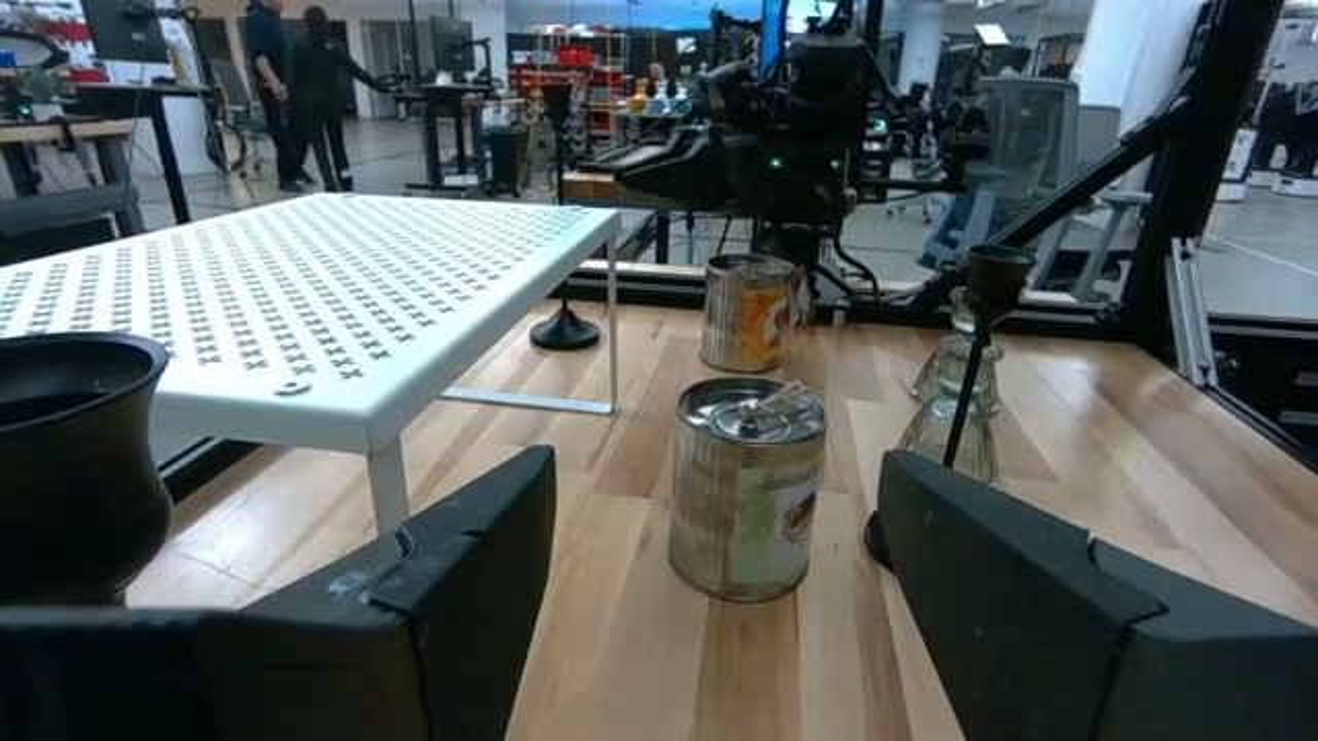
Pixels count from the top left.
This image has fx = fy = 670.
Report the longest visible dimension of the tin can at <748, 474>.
11.2 cm
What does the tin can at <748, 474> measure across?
6.8 cm
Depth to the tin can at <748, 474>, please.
30.3 cm
